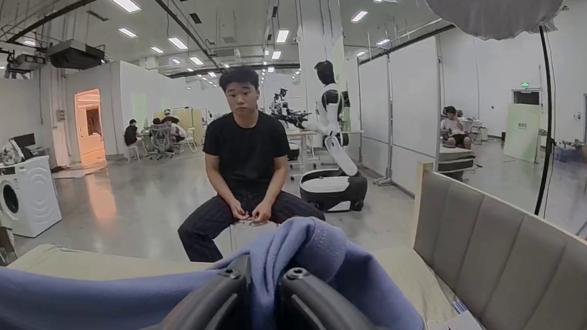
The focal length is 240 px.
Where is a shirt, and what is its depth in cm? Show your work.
Pixel: (247, 152)
Endpoints: (226, 114), (270, 178)
Apparent size = sqrt((270 - 226)^2 + (178 - 114)^2) = 78 px
Real size: about 44.9 cm
Distance = focal length * real size / apparent size = 240 * 44.9 / 78 = 138.2 cm
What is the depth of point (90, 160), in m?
5.962
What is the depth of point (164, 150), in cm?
593.9
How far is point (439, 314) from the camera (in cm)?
46.8
